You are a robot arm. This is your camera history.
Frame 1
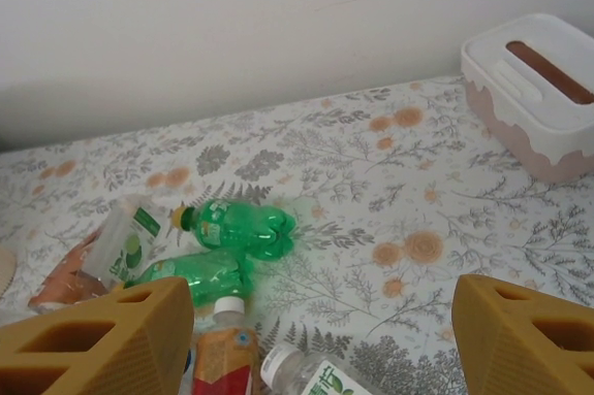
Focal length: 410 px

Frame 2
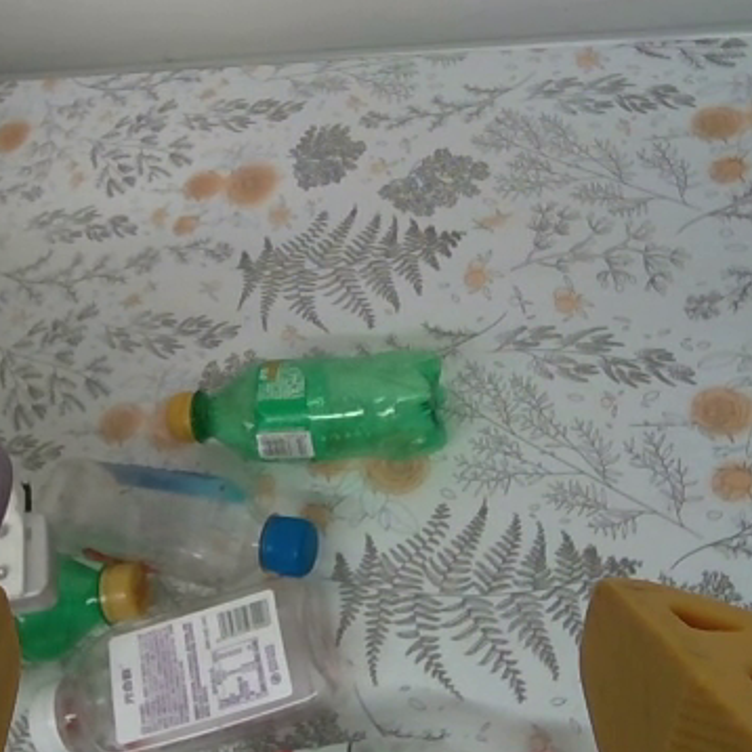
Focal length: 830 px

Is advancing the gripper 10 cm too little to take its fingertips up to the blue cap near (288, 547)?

Yes

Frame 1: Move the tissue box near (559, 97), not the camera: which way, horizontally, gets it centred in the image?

Left

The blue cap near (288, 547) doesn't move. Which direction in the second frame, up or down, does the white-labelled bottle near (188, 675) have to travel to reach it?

Up

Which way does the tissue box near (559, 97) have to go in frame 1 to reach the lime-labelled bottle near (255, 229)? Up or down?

Down

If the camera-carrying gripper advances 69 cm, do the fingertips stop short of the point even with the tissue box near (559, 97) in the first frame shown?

No

